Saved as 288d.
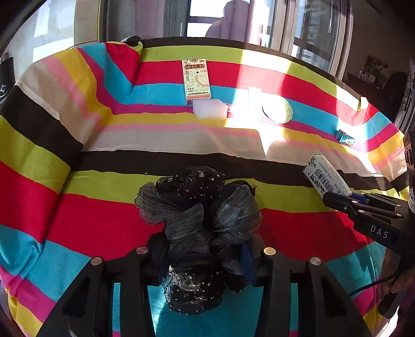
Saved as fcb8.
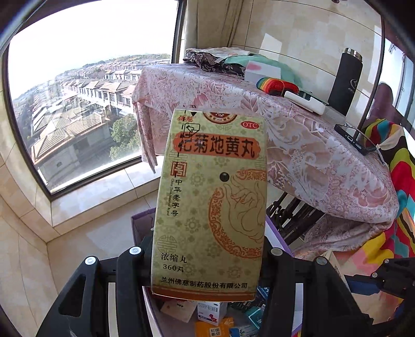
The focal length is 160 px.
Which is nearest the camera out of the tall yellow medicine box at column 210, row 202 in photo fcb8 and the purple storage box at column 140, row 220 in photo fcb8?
The tall yellow medicine box
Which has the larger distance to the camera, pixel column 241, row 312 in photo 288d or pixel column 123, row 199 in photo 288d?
Pixel column 123, row 199 in photo 288d
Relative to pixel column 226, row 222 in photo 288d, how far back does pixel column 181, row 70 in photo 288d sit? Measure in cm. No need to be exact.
About 22 cm
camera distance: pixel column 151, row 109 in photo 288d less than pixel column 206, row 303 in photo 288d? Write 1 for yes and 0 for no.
0
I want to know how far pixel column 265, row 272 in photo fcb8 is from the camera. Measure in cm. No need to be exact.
About 7 cm
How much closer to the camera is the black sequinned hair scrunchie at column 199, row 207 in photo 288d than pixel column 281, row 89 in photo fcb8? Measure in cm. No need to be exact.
15 cm
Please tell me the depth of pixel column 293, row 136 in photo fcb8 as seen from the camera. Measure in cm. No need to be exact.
About 21 cm
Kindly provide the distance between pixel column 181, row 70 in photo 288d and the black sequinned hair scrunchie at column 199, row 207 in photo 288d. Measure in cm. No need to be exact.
About 35 cm
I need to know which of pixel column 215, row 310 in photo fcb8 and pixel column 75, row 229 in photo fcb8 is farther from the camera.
Pixel column 75, row 229 in photo fcb8
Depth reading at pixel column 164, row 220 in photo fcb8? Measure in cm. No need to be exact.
About 7 cm
